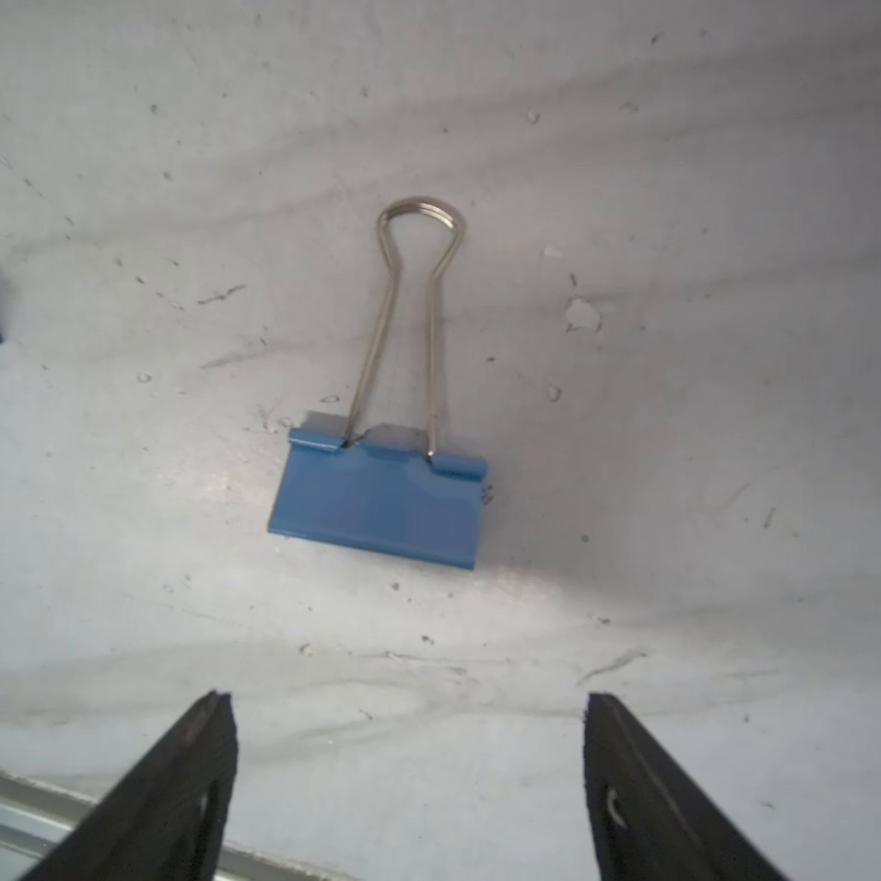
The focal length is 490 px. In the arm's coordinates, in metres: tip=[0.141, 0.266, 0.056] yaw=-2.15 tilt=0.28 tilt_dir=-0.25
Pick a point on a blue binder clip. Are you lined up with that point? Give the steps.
Blue binder clip: at (378, 504)
Going straight down, the gripper lands at: (429, 605)
Error right in the picture: about -0.012 m
Error up in the picture: about 0.031 m
Picture right, in the arm's axes = (cos(yaw), sin(yaw)) = (cos(-2.15), sin(-2.15)) = (-0.547, -0.837)
Picture up, in the arm's axes = (-sin(yaw), cos(yaw)) = (0.837, -0.547)
Move = error right * picture right + error up * picture up = -0.012 * (-0.547, -0.837) + 0.031 * (0.837, -0.547) = (0.033, -0.007) m
Goal = tip + move = (0.141, 0.266) + (0.033, -0.007) = (0.174, 0.259) m
Distance to move = sqrt(0.033^2 + (-0.007)^2) = 0.034 m
Lined up (within 0.02 m)? 0.034 >= 0.02, so no
